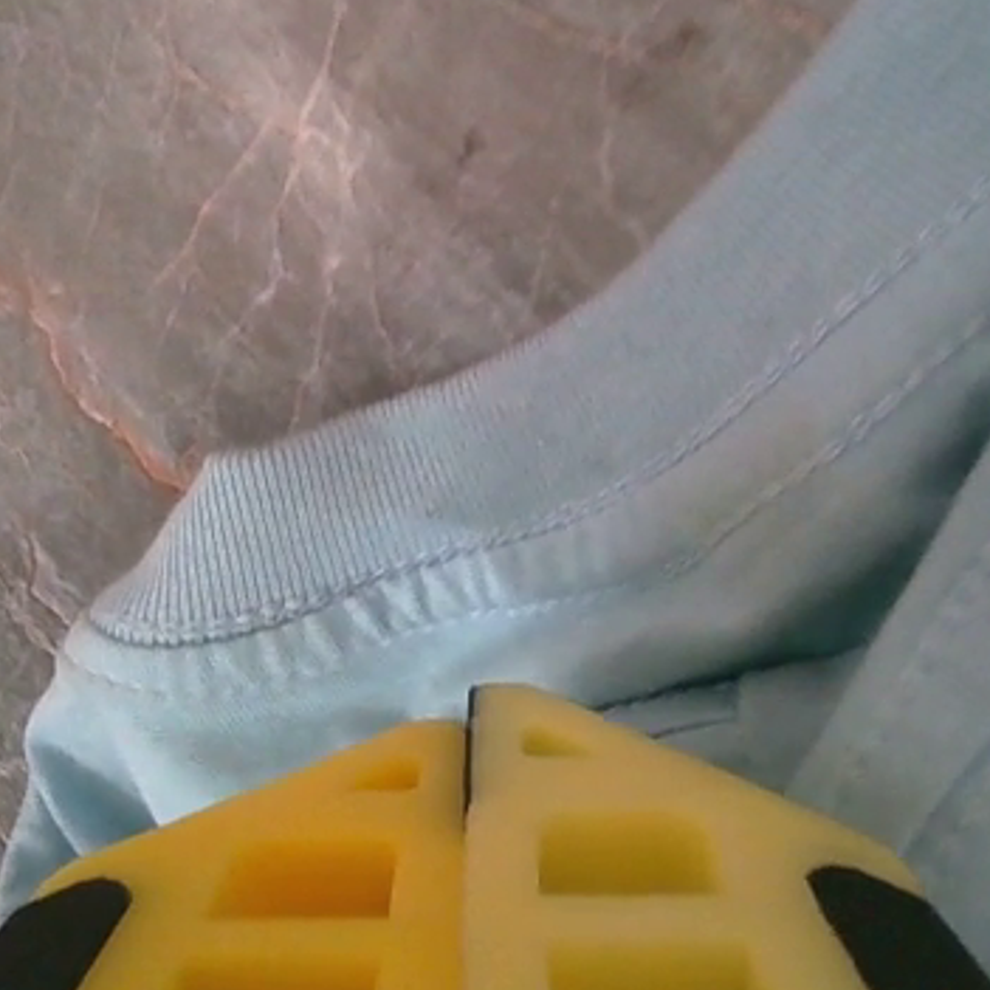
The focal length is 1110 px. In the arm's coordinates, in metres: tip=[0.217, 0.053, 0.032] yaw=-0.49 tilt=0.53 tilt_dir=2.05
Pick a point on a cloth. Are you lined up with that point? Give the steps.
Cloth: at (980, 551)
Going straight down, the gripper lands at: (524, 691)
Offset right in the picture ~ 0.037 m
Offset up in the picture ~ 0.021 m
Picture right, in the arm's axes = (cos(yaw), sin(yaw)) = (cos(-0.49), sin(-0.49)) = (0.882, -0.471)
Picture up, in the arm's axes = (-sin(yaw), cos(yaw)) = (0.471, 0.882)
Move = offset right * picture right + offset up * picture up = 0.037 * (0.882, -0.471) + 0.021 * (0.471, 0.882) = (0.043, 0.001) m
New position = tip + move = (0.217, 0.053) + (0.043, 0.001) = (0.260, 0.054) m
Distance to move = sqrt(0.043**2 + 0.001**2) = 0.043 m
Lined up (within 0.02 m)? 0.043 >= 0.02, so no
